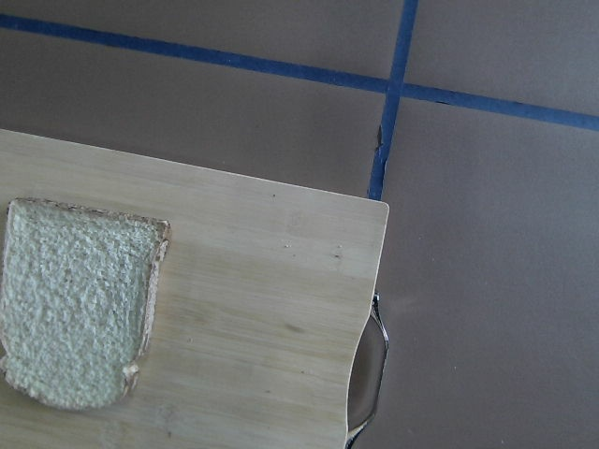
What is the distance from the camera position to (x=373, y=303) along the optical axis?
0.315m

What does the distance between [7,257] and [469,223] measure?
334 millimetres

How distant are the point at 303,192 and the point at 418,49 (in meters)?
0.138

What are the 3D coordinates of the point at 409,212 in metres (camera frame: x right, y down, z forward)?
(0.080, -0.008, 0.320)

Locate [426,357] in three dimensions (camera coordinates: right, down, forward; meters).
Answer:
(0.092, 0.099, 0.317)

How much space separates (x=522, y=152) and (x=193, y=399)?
0.983 ft

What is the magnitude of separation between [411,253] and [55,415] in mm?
283

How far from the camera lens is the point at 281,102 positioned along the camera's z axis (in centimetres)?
32.4

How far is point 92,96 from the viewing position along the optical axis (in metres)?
0.326

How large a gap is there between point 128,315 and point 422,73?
0.278 m

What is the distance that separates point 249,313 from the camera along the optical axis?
1.014 ft

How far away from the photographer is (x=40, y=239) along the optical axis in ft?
1.007

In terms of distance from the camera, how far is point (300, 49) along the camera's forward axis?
1.067 ft

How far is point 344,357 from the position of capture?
0.307 meters

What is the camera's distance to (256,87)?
0.324 meters

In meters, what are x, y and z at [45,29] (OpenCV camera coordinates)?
(-0.196, -0.149, 0.330)

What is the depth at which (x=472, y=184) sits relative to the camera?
320 millimetres

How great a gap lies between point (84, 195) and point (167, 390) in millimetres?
153
